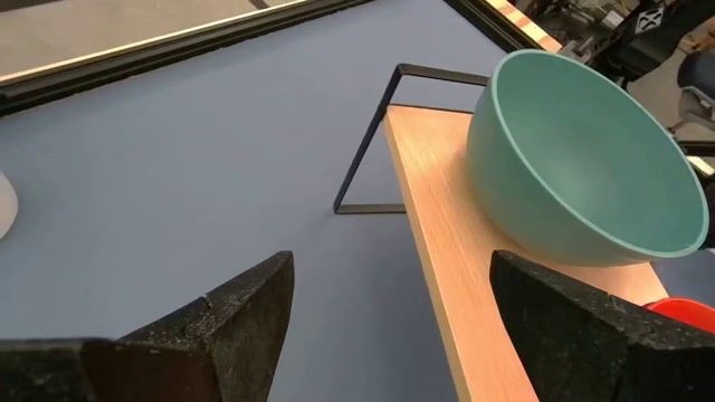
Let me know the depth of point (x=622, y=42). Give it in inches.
approximately 22.2 inches
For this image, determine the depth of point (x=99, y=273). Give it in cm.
approximately 28.5 centimetres
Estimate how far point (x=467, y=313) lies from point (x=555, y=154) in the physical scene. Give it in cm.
approximately 15.5 centimetres
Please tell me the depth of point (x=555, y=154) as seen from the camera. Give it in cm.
approximately 28.2 centimetres
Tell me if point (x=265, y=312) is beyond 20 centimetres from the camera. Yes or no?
no
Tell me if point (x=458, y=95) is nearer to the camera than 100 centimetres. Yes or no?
yes
